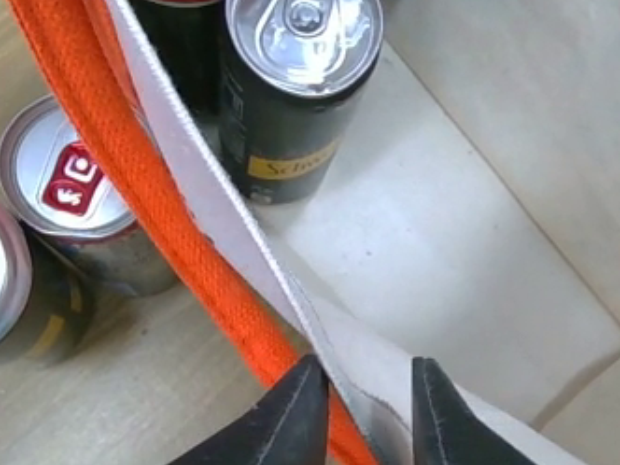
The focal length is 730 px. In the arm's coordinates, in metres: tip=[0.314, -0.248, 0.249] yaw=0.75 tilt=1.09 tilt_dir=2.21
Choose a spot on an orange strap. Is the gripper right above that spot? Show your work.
Orange strap: pixel (79, 68)
Where the gripper would land: (292, 407)
Error right in the picture ≈ -0.060 m
Error up in the picture ≈ 0.062 m
Picture right, in the arm's axes = (cos(yaw), sin(yaw)) = (cos(0.75), sin(0.75)) = (0.732, 0.682)
Picture up, in the arm's axes = (-sin(yaw), cos(yaw)) = (-0.682, 0.732)
Move = error right × picture right + error up × picture up = -0.060 × (0.732, 0.682) + 0.062 × (-0.682, 0.732) = (-0.086, 0.004) m
Goal = tip + move = (0.314, -0.248) + (-0.086, 0.004) = (0.228, -0.244) m
Distance to move = √((-0.086)² + 0.004²) = 0.086 m
Lined up (within 0.02 m)? 0.086 ≥ 0.02, so no
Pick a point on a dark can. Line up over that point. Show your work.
Dark can: pixel (303, 36)
Where the gripper would land: (292, 407)
Error right in the picture ≈ -0.009 m
Error up in the picture ≈ 0.118 m
Picture right, in the arm's axes = (cos(yaw), sin(yaw)) = (cos(0.75), sin(0.75)) = (0.732, 0.682)
Picture up, in the arm's axes = (-sin(yaw), cos(yaw)) = (-0.682, 0.732)
Move = error right × picture right + error up × picture up = -0.009 × (0.732, 0.682) + 0.118 × (-0.682, 0.732) = (-0.087, 0.080) m
Goal = tip + move = (0.314, -0.248) + (-0.087, 0.080) = (0.227, -0.168) m
Distance to move = √((-0.087)² + 0.080²) = 0.118 m
Already lined up (within 0.02 m)? 0.118 ≥ 0.02, so no
